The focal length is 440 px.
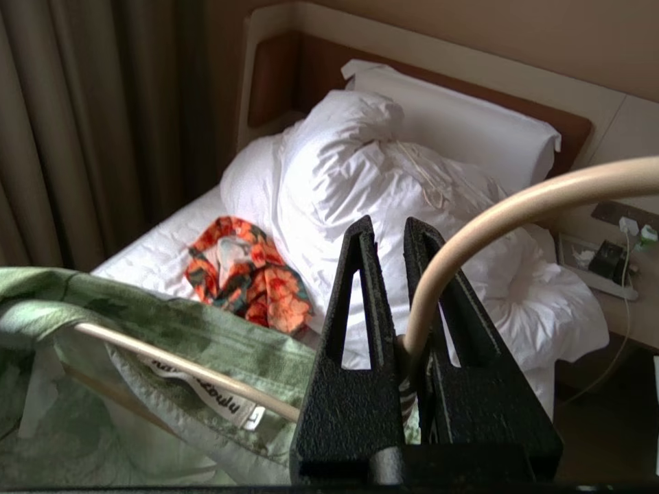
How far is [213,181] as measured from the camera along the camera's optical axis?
2.305 meters

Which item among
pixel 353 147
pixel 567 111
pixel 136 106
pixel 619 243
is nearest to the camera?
pixel 353 147

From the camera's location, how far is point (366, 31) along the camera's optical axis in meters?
1.530

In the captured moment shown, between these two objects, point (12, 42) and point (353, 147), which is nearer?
point (353, 147)

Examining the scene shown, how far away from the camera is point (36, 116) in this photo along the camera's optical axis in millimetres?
1549

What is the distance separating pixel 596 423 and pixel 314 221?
61.16 inches

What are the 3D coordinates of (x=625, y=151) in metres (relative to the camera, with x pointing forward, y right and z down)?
(1.435, 1.007, -0.325)

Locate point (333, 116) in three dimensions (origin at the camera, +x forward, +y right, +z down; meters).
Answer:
(1.195, 0.011, -0.354)

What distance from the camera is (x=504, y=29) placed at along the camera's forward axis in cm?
142.3

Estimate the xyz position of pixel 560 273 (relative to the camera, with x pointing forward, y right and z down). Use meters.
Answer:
(1.244, 0.673, 0.076)

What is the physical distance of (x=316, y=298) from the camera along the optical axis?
3.536 feet

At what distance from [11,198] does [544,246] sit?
1912 mm

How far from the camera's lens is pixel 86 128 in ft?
5.602

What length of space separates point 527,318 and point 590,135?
75.7cm

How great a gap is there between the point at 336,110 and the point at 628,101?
3.138ft

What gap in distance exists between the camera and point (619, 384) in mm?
1496

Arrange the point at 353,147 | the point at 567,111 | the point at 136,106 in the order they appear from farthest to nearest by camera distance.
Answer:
the point at 136,106, the point at 567,111, the point at 353,147

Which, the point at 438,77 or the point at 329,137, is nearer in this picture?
the point at 329,137

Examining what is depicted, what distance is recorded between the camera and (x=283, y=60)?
5.325 ft

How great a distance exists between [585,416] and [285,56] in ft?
6.194

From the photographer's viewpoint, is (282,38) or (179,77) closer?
(282,38)

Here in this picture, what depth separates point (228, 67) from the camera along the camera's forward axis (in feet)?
6.585

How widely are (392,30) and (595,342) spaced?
118.7 centimetres
